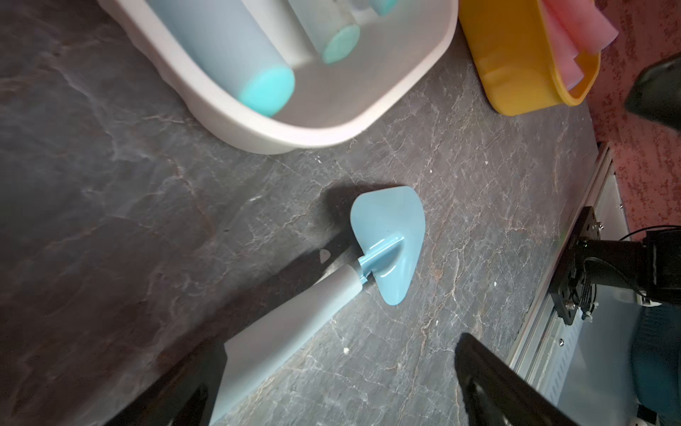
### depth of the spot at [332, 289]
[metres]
0.131 meters.

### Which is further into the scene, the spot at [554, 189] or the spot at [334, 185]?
The spot at [554, 189].

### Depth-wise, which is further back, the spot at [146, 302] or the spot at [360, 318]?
The spot at [360, 318].

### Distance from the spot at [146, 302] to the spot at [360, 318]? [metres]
0.125 meters.

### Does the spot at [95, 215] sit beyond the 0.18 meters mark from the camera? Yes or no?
No.

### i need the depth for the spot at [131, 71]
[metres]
0.111 meters.

